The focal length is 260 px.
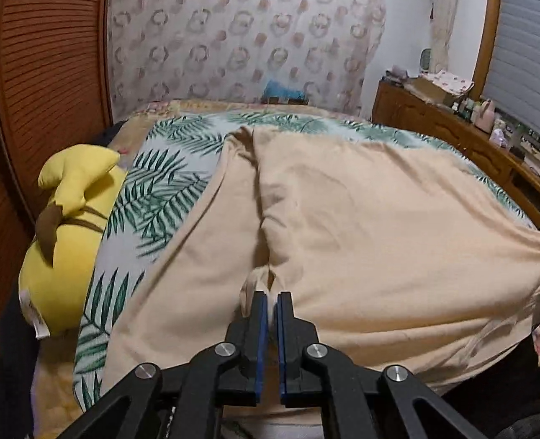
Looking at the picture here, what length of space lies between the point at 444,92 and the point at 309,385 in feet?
6.788

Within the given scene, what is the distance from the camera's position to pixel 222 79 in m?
1.835

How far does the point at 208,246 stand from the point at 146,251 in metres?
0.051

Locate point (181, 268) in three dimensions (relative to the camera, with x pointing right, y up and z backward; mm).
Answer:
(-63, -34, -174)

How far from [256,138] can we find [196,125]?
0.438 ft

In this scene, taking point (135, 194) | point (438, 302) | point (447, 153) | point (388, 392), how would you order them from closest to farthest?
point (388, 392) → point (438, 302) → point (135, 194) → point (447, 153)

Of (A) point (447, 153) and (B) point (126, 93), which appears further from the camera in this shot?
(B) point (126, 93)

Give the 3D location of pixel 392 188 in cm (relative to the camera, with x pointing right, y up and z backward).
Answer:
(14.3, 3.8, -27.7)

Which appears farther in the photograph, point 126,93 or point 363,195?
point 126,93

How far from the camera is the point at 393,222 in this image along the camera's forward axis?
22.7 cm

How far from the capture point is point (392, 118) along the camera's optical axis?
6.275ft

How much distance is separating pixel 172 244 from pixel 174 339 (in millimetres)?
76

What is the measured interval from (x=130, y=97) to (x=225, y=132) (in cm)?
196.5

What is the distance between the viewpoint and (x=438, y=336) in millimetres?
135

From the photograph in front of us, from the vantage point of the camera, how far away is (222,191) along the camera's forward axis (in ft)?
0.815

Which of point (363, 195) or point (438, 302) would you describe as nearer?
point (438, 302)

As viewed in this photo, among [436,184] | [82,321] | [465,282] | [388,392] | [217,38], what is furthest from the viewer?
[217,38]

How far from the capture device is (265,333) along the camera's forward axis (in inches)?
3.53

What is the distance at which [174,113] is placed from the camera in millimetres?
1136

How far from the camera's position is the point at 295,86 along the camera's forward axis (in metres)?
1.956

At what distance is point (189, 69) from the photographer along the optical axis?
1721 millimetres

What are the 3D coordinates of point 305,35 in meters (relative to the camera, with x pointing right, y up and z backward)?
(0.275, 1.491, -1.679)

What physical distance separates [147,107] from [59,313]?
124.0cm
